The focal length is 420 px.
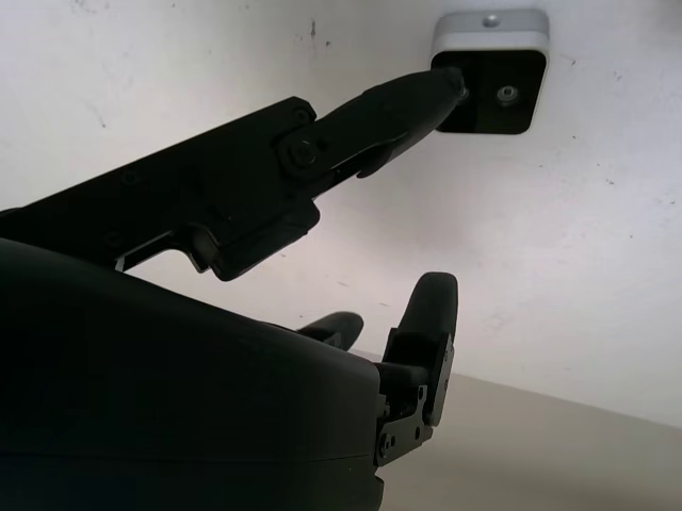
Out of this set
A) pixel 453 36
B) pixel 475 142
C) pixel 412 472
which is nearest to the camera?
pixel 453 36

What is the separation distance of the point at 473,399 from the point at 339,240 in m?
0.477

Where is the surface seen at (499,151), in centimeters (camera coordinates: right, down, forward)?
(7.7, -5.4, 21.4)

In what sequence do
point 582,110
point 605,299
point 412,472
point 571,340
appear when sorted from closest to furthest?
point 582,110 < point 605,299 < point 571,340 < point 412,472

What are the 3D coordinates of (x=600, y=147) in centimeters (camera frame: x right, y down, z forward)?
(11.9, -5.2, 19.6)

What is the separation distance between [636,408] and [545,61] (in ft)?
1.804

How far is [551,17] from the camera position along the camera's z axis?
0.152 meters

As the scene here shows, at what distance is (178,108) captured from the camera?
243mm

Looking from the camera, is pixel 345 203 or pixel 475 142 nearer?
pixel 475 142

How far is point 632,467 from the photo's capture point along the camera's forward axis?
0.882 metres

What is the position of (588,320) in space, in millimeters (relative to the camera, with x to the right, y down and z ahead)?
(202, 55, 352)

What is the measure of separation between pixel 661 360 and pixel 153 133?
0.468 meters

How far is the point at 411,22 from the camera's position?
16.7 cm

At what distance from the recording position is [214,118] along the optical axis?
0.243m

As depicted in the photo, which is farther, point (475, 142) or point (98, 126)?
point (98, 126)

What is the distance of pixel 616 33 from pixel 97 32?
0.234 m

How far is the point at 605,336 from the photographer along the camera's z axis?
371 millimetres

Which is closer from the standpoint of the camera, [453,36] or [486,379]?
[453,36]

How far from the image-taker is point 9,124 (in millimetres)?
302

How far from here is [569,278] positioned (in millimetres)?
302

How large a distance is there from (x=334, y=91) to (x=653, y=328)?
0.319 metres

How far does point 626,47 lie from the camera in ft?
0.508

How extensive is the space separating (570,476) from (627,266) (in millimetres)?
762
